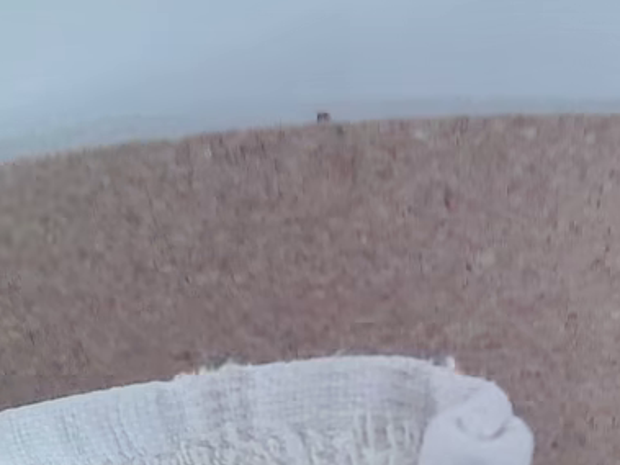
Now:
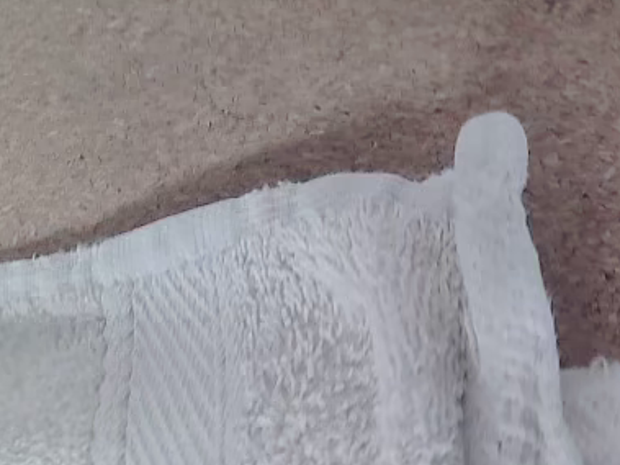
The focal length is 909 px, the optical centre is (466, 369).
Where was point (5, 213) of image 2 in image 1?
out of view
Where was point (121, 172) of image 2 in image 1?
out of view
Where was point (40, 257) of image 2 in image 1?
out of view
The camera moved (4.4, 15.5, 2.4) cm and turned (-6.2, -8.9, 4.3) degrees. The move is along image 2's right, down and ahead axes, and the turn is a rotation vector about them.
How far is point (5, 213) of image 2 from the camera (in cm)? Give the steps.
Same point in image 1: out of view, so can't triangulate
Estimated depth: about 15.2 cm
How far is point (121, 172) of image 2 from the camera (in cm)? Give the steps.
Same point in image 1: out of view, so can't triangulate
Estimated depth: about 14.8 cm
